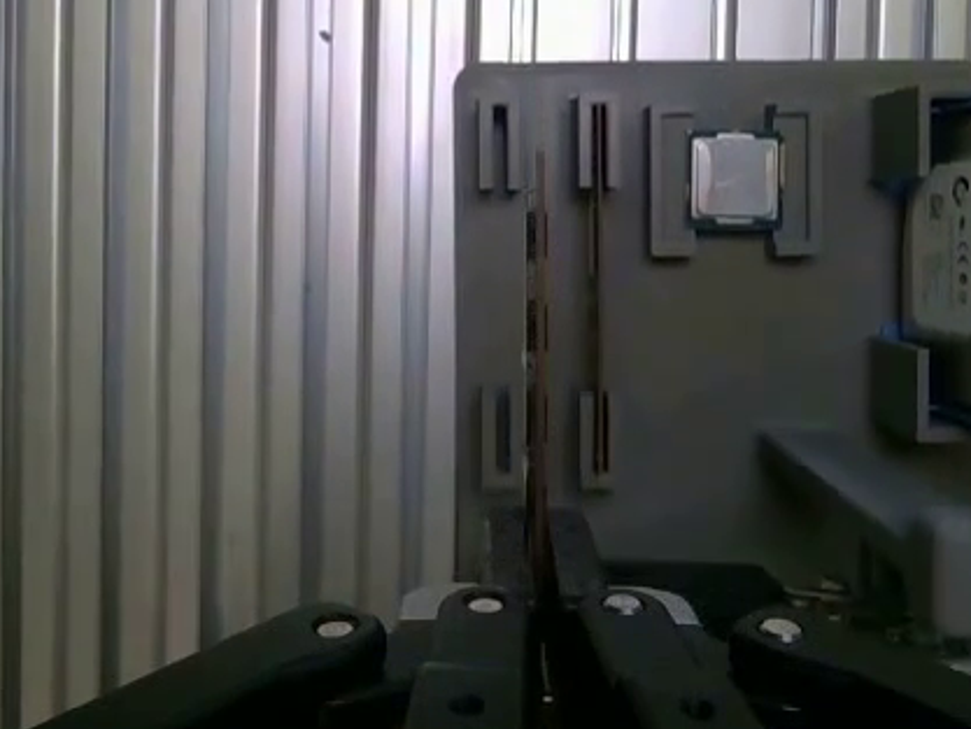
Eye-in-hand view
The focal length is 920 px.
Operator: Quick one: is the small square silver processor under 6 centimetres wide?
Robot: yes
